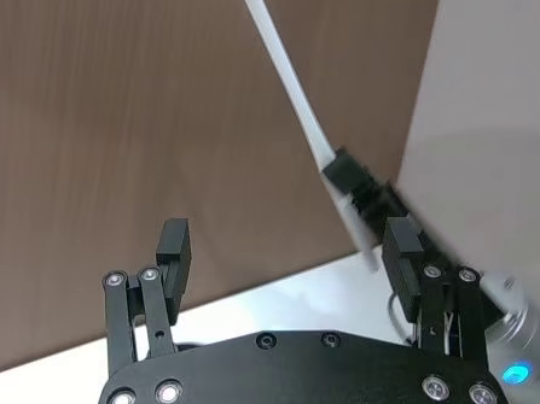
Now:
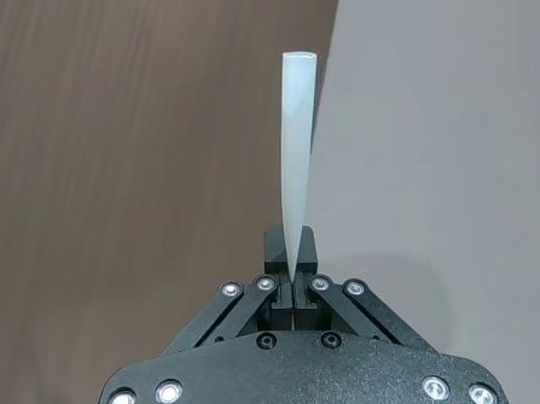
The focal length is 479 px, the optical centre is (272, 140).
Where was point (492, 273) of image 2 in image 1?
out of view
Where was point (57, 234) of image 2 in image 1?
[189, 86]
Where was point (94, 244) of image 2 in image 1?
[218, 97]
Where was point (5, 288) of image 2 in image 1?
[156, 121]
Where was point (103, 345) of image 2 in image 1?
[230, 176]
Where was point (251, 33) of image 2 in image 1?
out of view
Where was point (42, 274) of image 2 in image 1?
[181, 114]
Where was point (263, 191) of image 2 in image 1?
[374, 67]
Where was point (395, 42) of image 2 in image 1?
out of view
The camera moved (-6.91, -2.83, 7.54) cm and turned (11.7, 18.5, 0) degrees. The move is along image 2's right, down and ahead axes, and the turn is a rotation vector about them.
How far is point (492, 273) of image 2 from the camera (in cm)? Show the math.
Match in image 1: out of view, so can't triangulate
Depth ≈ 64.0 cm
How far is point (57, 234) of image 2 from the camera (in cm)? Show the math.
Match in image 1: (189, 86)
Lens distortion: small
With the camera's turn undone = (189, 86) rotated by (-11.7, -18.5, 0) degrees = (14, 184)
Parallax in y = 184 - 234 = -50 px
Pixels from centre = 184 - 140 = 44 px
Depth = (focal length * move down - pixels from centre * move ahead) / parallax = (479 * (-2.83) - 44 * 7.54) / (-50) = (-1355.57 - 331.76) / (-50) = -1687.33 / (-50) = 33.7 cm
